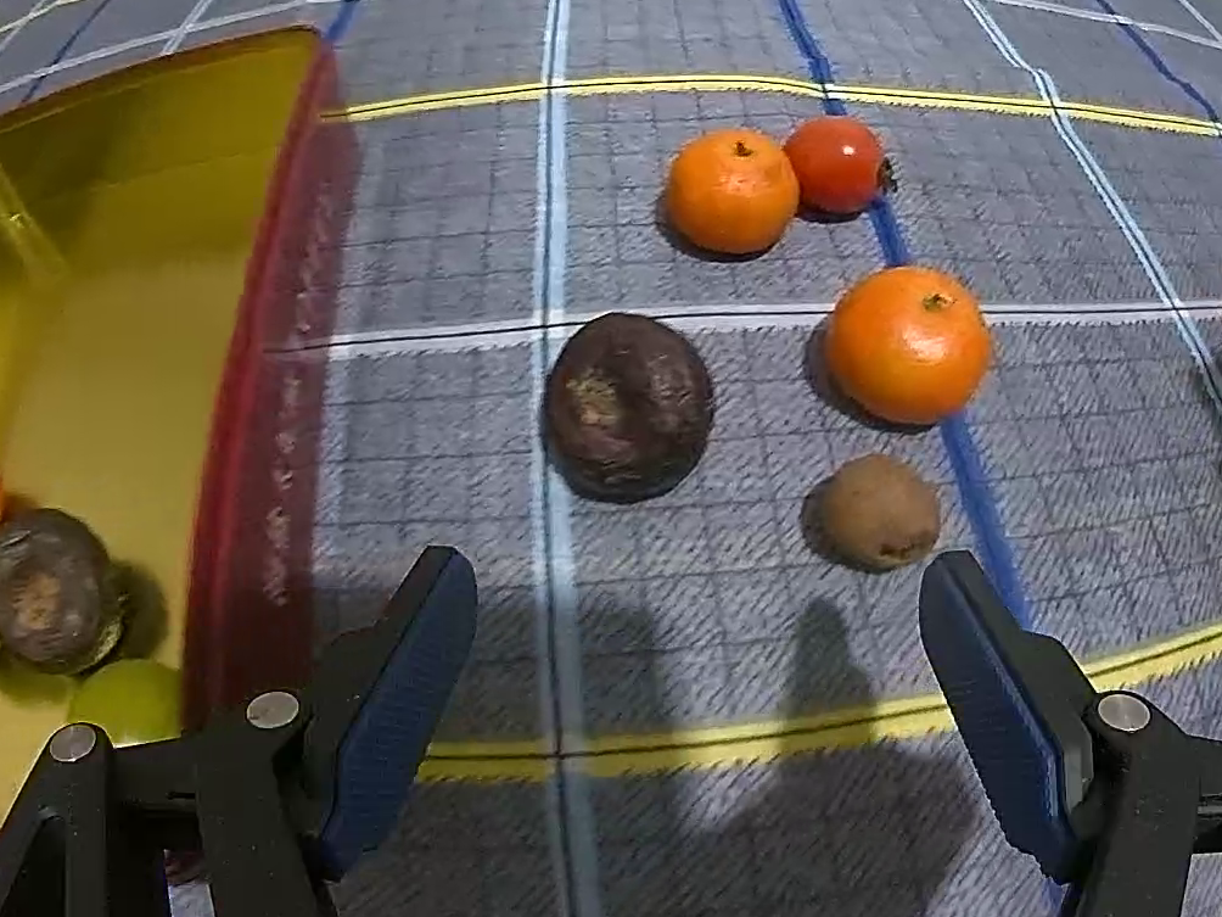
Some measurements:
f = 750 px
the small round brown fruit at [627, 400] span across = 3.8 centimetres
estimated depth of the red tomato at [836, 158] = 21.4 centimetres
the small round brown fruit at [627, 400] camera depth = 15.9 centimetres
